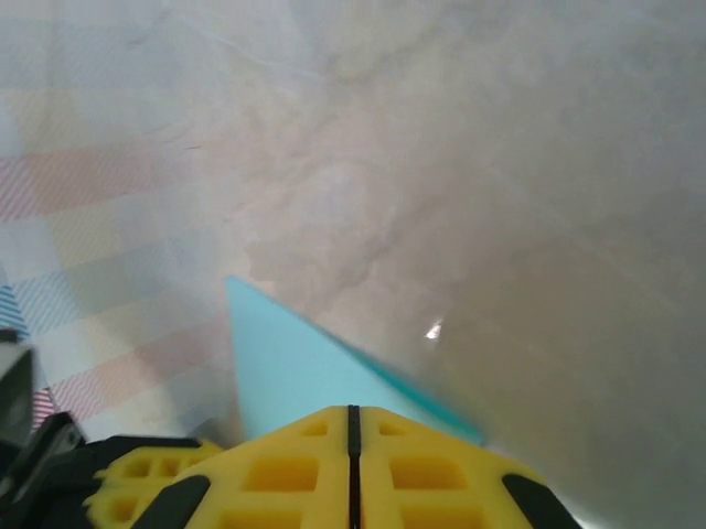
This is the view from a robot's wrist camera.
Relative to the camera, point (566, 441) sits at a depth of 7.8cm.
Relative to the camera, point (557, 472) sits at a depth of 8.2cm.
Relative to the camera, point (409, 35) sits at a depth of 7.5cm.
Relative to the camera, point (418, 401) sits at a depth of 10.2cm.
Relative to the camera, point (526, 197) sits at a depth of 7.0cm.
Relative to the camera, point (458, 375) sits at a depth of 9.1cm.
